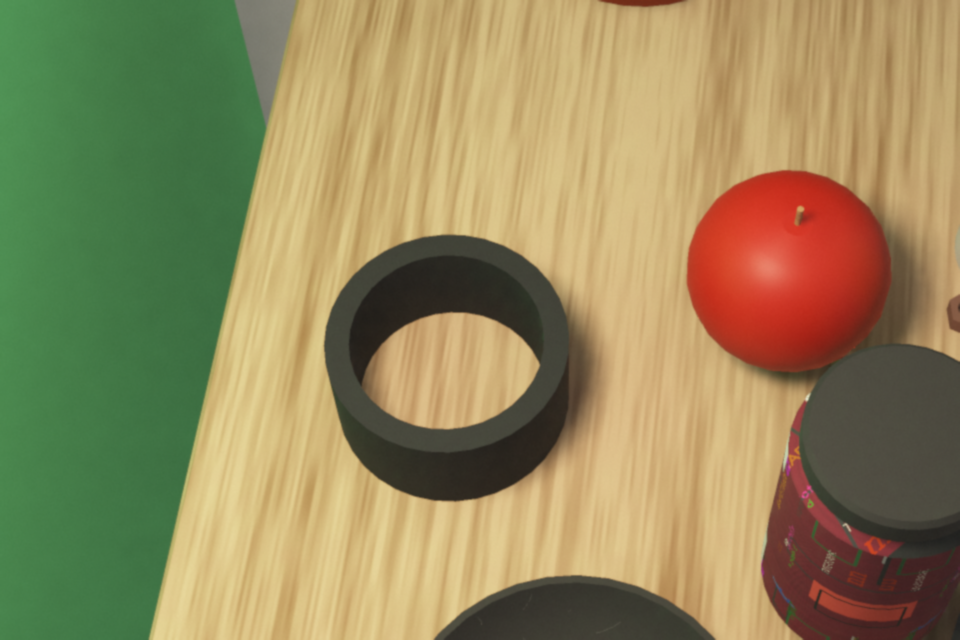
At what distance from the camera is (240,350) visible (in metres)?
0.796

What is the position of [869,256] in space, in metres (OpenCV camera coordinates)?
(0.149, -0.024, 0.732)

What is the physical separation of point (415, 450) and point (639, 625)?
0.349 feet

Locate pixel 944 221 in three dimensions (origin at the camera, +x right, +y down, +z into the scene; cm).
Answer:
(19.8, -4.2, 81.1)

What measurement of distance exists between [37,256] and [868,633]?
20.35 inches

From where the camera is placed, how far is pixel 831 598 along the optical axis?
673mm

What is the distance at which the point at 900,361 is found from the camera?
63.6 centimetres

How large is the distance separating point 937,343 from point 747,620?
146mm

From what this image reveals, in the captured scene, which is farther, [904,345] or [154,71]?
[154,71]

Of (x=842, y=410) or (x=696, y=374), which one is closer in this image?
(x=842, y=410)

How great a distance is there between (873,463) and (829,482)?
0.053 feet

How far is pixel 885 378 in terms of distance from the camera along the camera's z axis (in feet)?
2.079

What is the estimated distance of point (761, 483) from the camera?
758 millimetres

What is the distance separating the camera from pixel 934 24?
860 millimetres

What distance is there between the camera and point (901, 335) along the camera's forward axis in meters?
0.787

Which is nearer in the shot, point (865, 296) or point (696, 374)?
point (865, 296)

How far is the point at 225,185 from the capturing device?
55.39 inches
